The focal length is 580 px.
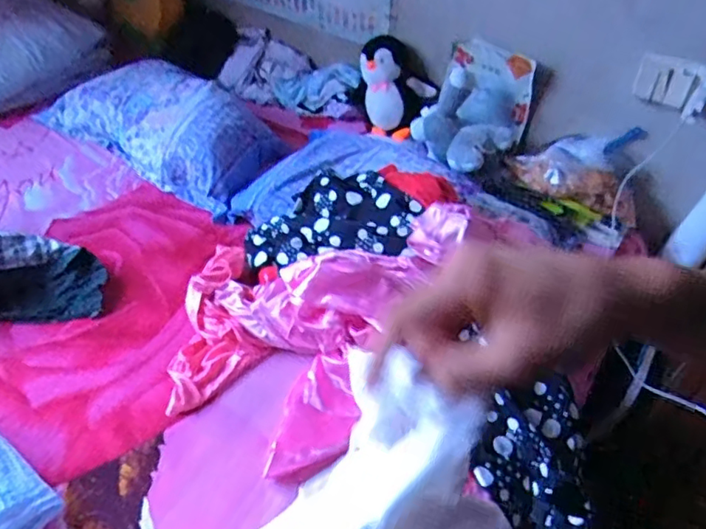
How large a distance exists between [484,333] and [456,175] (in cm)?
100.8

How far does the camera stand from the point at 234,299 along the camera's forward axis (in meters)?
1.00

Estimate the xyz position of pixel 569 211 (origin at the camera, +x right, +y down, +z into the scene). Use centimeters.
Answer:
(44.7, -11.0, 118.6)

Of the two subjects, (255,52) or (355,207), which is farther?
(255,52)

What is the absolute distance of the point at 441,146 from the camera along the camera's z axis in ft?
4.34

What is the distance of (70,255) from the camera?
1.11 meters

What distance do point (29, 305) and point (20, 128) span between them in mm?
636

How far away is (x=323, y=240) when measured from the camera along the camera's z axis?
1040 mm

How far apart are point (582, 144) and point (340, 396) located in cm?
74.1

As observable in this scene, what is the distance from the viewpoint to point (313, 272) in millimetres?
905

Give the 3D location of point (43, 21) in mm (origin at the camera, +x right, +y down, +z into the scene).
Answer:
(-814, -642, 1521)

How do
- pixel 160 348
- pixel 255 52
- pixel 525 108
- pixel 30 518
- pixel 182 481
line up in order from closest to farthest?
1. pixel 30 518
2. pixel 182 481
3. pixel 160 348
4. pixel 525 108
5. pixel 255 52

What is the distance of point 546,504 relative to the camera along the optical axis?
2.720 ft

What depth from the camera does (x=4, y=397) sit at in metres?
0.90

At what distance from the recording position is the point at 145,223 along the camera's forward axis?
1.21m

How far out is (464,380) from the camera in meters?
0.27

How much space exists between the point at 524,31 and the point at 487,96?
0.848ft

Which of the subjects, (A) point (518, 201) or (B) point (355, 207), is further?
(A) point (518, 201)

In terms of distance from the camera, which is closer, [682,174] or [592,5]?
[682,174]

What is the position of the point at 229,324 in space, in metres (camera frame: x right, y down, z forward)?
(-0.206, 0.101, 0.975)

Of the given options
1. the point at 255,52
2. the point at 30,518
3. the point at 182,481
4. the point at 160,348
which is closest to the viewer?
the point at 30,518

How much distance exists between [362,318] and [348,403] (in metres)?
0.14

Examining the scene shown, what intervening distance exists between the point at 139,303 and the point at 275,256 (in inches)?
10.42
